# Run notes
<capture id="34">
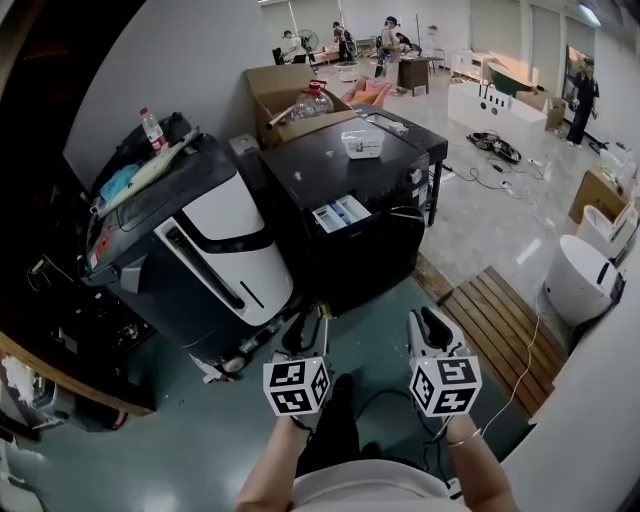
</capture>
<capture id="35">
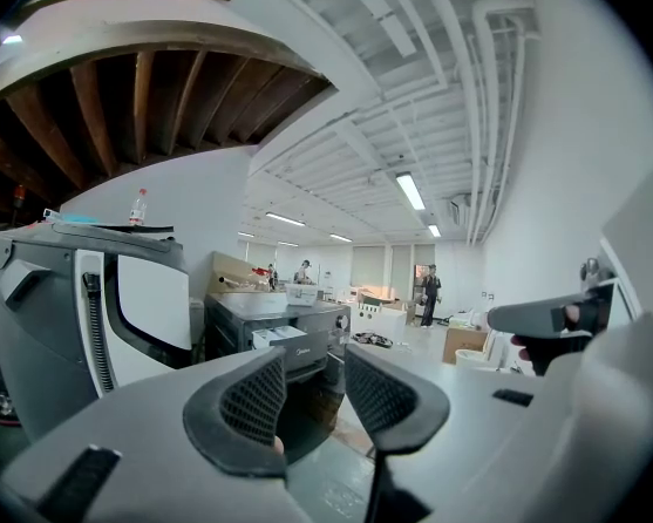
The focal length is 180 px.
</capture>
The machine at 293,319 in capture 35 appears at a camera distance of 0.6 metres.
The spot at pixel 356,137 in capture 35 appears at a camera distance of 1.6 metres.
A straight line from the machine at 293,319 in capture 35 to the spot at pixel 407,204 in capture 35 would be 3.2 metres long.
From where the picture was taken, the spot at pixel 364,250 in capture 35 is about 5.4 metres away.
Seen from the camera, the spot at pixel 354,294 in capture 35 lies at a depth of 5.1 metres.
